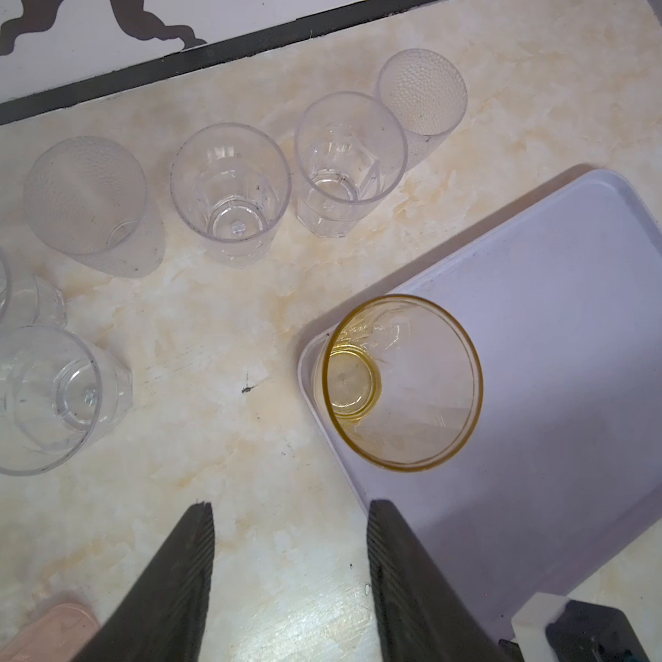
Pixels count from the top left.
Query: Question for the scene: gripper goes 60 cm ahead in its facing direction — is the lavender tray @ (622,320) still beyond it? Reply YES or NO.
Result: NO.
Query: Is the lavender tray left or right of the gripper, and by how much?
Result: Right: 32.5 cm.
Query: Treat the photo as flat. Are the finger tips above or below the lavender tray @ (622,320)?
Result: Below.
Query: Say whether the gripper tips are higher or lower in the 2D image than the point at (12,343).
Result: Lower.
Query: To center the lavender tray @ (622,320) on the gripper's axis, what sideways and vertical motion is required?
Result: Right: 32.5 cm; down: 7.7 cm.
